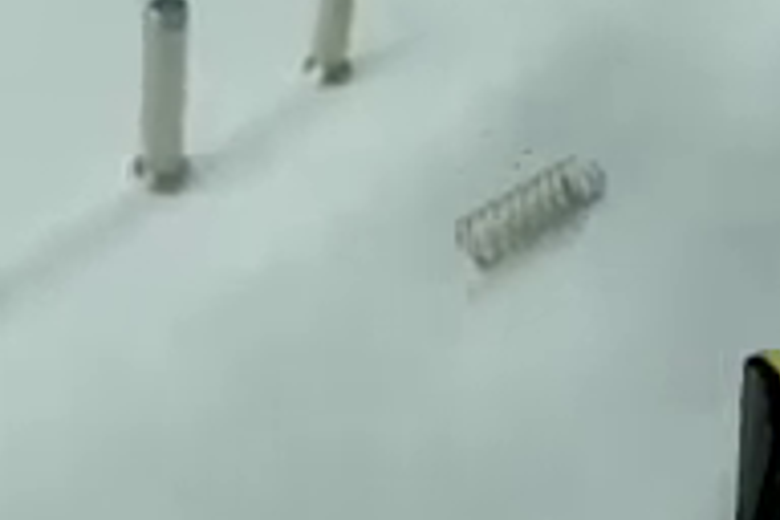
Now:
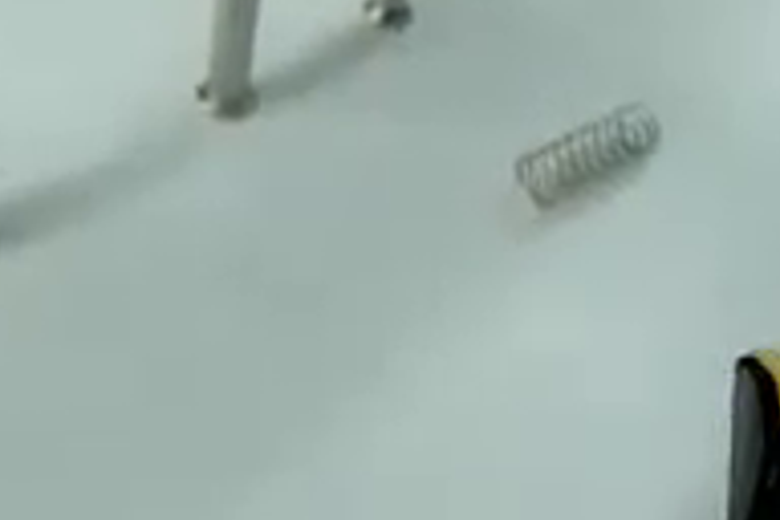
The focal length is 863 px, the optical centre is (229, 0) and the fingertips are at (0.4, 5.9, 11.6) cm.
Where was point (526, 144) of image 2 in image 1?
[466, 204]
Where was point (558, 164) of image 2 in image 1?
[498, 223]
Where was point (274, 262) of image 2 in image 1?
[211, 341]
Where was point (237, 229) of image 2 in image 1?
[175, 309]
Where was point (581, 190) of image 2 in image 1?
[525, 245]
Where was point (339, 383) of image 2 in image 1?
[278, 462]
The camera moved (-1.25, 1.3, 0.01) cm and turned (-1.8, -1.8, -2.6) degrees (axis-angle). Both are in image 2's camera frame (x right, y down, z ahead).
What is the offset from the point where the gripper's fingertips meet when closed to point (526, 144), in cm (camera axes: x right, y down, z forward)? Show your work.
In image 1: (466, 204)
Lens distortion: large, but it mostly cancels out here
Corrected for the turn = (466, 204) rotated by (1.8, 1.8, 2.6) degrees = (485, 188)
Disparity in y = 188 - 144 = 44 px
Pixels from centre = 188 - 0 = 188 px
Depth = (focal length * move down - pixels from centre * move ahead) / disparity = (863 * 1.3 - 188 * 0.01) / 44 = (1121.9 - 1.88) / 44 = 1120.02 / 44 = 25.5 cm
Right of the camera ~ 9.2 cm
Down from the camera ~ 4.5 cm
Offset = (right, down, depth) - fingertips = (9.2, 4.5, 25.5) - (0.4, 5.9, 11.6) = (8.8, -1.4, 13.9) cm
If I closed now, would that point be between the fingertips? no
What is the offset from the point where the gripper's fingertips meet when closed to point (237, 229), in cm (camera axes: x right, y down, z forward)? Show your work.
In image 1: (175, 309)
Lens distortion: too large to triangulate
Depth ~ 21.0 cm
Right of the camera = (x - centre x) * depth / focal length = (237 - 229) * 21.0 / 863 = 0.2 cm
Down from the camera = (y - centre y) * depth / focal length = (229 - 0) * 21.0 / 863 = 5.6 cm
Offset = (right, down, depth) - fingertips = (0.2, 5.6, 21.0) - (0.4, 5.9, 11.6) = (-0.2, -0.3, 9.4) cm
If I closed now, would that point be between the fingertips? no
